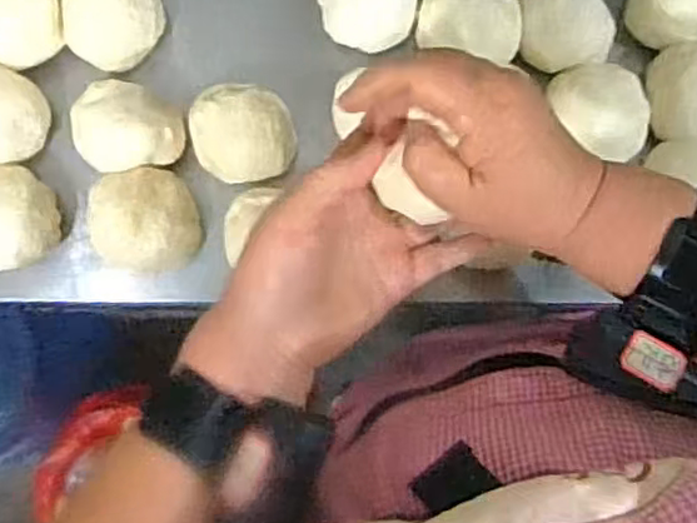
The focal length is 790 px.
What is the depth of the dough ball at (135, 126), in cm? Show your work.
Edges: (70, 126), (185, 127)
True span ≈ 7.9 cm
Span in pixels = √((185 − 70)² + (127 − 126)²) = 115 px
Distance from the camera = focal length × true span ÷ span in pixels = 790 × 7.9 ÷ 115 = 54.3 cm
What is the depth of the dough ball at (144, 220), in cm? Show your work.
Edges: (85, 220), (201, 220)
True span ≈ 8.0 cm
Span in pixels = 201 − 85 = 116 px
Distance from the camera = focal length × true span ÷ span in pixels = 790 × 8.0 ÷ 116 = 54.5 cm
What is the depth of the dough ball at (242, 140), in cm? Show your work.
Edges: (189, 135), (296, 135)
True span ≈ 7.3 cm
Span in pixels = 296 − 189 = 107 px
Distance from the camera = focal length × true span ÷ span in pixels = 790 × 7.3 ÷ 107 = 53.9 cm
